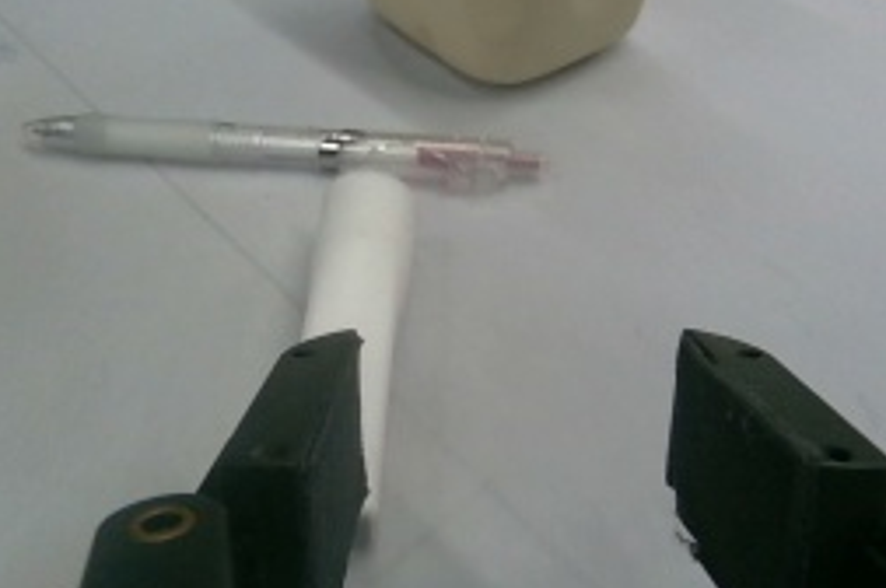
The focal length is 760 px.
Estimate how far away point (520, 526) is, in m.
0.158
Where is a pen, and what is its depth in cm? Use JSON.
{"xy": [460, 162], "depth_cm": 22.0}
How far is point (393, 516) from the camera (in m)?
0.157
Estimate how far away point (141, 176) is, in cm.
21.5
